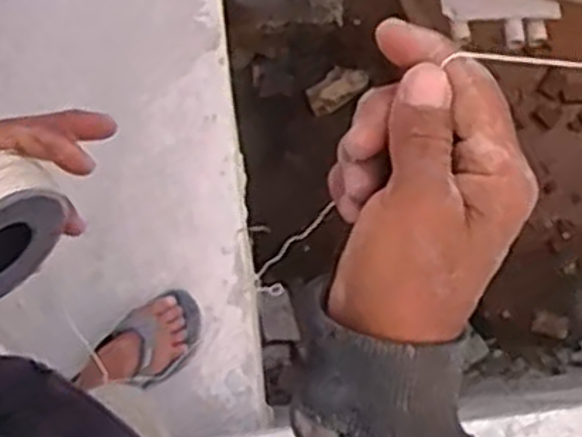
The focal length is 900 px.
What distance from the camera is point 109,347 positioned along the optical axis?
4.392 feet

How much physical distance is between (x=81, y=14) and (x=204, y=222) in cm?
41.9

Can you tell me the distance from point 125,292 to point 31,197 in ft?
3.259

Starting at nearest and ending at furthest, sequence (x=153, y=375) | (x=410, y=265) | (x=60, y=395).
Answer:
(x=410, y=265) → (x=60, y=395) → (x=153, y=375)

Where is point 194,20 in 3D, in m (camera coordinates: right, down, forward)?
(-0.166, -0.339, 1.528)

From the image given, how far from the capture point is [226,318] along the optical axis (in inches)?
56.20

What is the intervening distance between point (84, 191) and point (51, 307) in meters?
0.192

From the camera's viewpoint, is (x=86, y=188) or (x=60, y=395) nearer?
(x=60, y=395)

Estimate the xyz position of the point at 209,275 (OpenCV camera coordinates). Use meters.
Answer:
(-0.131, 0.091, 1.443)

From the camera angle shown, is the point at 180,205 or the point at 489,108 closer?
the point at 489,108

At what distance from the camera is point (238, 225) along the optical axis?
146.0 centimetres

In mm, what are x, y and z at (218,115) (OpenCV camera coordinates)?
(-121, -171, 1486)

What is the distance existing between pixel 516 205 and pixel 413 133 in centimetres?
4.7

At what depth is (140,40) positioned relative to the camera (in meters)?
1.515

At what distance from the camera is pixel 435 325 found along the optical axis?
333mm

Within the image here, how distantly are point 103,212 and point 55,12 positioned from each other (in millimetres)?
363

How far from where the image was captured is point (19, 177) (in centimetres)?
45.2

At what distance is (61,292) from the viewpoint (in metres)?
1.426

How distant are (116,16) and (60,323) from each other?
531mm

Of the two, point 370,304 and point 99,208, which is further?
point 99,208

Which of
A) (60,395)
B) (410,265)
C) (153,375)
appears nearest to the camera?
(410,265)

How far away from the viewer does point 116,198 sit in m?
1.456

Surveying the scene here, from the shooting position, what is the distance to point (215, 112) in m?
1.480
